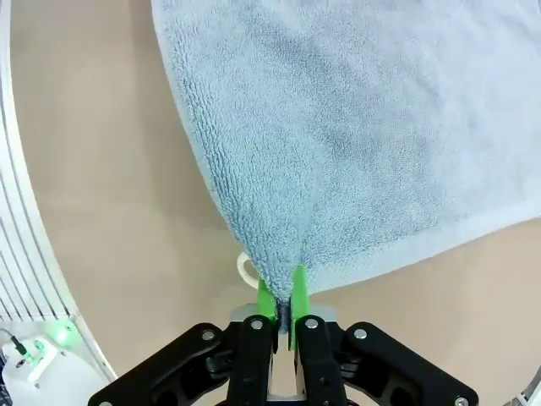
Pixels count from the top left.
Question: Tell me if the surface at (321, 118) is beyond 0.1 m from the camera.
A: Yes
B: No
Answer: A

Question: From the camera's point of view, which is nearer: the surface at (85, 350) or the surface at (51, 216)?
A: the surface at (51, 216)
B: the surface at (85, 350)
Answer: A

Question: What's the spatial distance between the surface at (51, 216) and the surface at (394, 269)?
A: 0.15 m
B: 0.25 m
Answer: B

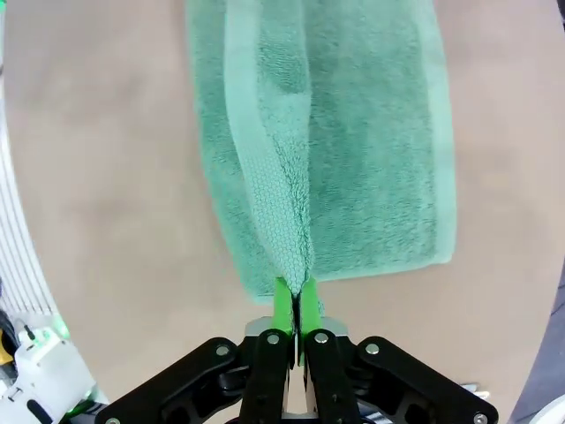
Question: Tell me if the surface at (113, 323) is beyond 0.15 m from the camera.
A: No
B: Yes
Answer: B

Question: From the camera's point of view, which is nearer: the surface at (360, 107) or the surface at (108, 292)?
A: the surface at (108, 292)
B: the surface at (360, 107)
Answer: B

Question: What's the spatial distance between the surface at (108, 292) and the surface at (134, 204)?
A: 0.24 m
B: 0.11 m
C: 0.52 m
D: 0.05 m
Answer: B

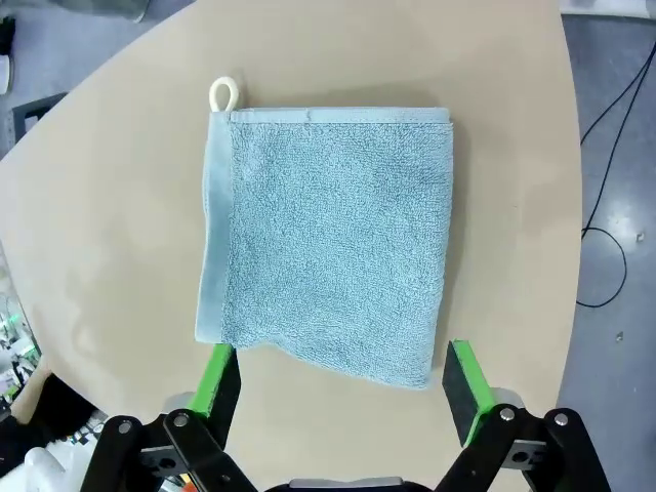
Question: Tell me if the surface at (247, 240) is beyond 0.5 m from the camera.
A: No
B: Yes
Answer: A

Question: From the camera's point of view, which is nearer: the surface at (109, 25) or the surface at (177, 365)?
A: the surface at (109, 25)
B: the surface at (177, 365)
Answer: B

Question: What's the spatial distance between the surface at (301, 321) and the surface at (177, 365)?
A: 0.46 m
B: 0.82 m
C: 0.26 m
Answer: C

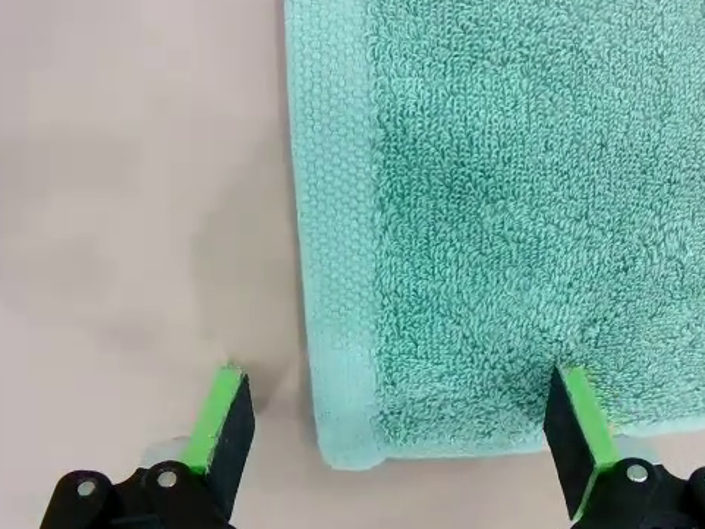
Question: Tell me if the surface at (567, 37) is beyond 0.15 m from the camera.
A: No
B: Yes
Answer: A

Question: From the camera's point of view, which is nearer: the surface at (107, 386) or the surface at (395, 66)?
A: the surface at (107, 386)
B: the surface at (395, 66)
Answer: B

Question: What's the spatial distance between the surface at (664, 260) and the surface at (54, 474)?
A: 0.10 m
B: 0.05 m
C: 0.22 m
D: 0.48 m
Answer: C

